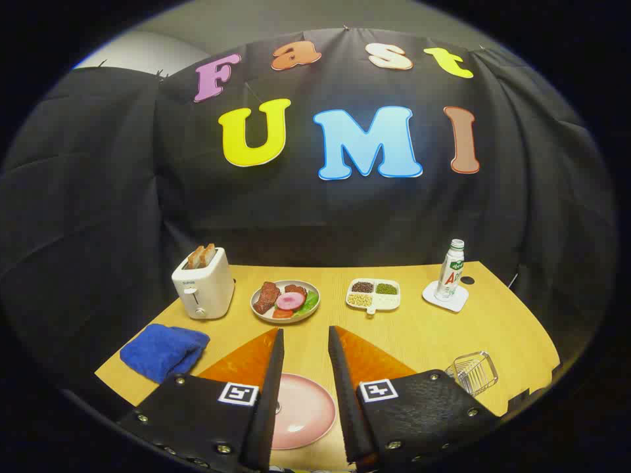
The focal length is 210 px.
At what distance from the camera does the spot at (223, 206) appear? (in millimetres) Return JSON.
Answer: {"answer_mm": 625}
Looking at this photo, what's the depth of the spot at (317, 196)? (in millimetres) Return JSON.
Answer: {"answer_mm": 579}
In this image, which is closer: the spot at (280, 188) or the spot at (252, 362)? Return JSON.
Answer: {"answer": "spot at (252, 362)"}
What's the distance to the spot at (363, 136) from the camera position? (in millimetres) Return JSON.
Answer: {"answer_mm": 497}
